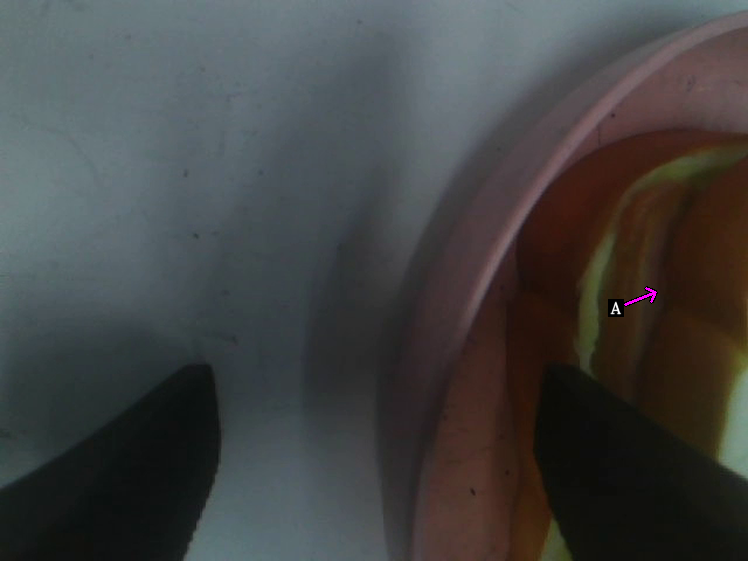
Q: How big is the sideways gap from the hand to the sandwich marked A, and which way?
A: right: 6.0 cm
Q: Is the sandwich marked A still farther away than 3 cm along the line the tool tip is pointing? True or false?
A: false
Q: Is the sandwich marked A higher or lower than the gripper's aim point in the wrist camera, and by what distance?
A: up: 2.1 cm
